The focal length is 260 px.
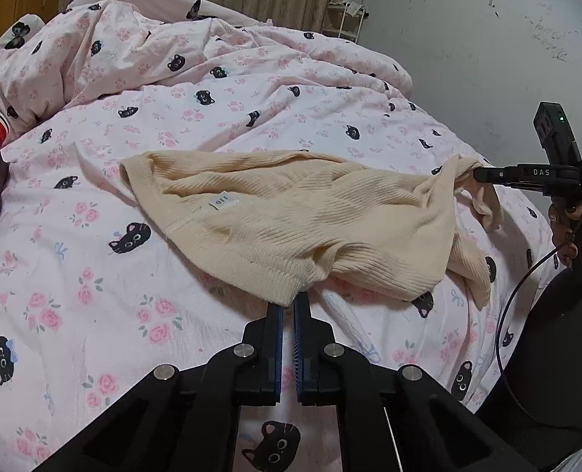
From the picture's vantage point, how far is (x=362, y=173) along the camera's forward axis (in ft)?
0.679

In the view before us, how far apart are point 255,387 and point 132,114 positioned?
0.370 metres

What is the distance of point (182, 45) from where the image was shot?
0.326 m

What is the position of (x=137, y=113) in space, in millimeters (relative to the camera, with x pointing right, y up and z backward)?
(-213, 172, -280)

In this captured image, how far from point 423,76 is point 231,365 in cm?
177.3

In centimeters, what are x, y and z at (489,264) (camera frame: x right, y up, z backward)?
(22.3, -3.2, -22.2)

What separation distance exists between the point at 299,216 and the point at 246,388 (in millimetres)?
119

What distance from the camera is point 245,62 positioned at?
15.65 inches

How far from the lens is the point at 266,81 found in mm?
376

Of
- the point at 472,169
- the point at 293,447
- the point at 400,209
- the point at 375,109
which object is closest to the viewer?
the point at 293,447

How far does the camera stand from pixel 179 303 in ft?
0.413

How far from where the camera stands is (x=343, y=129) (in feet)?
1.196

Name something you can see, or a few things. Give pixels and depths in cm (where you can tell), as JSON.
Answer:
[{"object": "white wall", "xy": [470, 38]}, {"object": "pink cat-print quilt", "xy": [96, 279], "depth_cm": 11.7}]

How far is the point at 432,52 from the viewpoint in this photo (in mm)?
1087

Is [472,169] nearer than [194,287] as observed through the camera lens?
No

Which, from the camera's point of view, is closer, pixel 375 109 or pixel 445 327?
pixel 445 327

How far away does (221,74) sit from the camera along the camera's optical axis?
1.283 feet

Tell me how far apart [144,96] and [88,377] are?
381mm
